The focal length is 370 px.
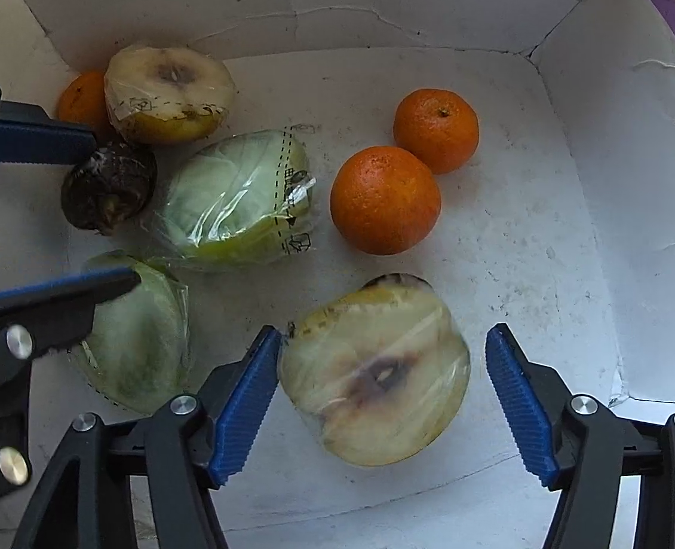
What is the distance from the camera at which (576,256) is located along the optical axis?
0.173 metres

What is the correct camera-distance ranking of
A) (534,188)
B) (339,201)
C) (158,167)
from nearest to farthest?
(339,201) < (158,167) < (534,188)

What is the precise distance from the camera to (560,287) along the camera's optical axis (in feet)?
0.558

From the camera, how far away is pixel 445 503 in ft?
0.497

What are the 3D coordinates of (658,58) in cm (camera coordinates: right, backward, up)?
(15.3, -10.3, 10.3)

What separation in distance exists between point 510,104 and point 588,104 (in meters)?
0.049

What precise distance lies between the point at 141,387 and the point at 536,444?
0.402ft

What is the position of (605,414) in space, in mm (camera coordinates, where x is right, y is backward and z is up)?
(58, -62, -34)

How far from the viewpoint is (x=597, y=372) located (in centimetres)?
16.5

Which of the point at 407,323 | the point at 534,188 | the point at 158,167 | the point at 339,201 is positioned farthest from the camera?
the point at 534,188

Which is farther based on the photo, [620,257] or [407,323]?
[620,257]

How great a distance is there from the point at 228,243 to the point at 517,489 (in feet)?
0.599

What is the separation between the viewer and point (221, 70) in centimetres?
14.6

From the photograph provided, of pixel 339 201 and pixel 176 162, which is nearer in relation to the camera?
pixel 339 201

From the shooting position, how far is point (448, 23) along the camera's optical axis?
16.2 cm

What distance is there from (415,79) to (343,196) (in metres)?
0.098

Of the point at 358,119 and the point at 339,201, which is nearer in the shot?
the point at 339,201

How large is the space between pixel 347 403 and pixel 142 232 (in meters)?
0.119

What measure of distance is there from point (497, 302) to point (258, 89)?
161 millimetres

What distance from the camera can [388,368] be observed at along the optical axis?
106mm

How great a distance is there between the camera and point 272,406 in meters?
0.152

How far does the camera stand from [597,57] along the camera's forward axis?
0.138 m

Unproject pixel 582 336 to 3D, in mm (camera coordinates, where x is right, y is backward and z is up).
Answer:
(132, -168, -38)
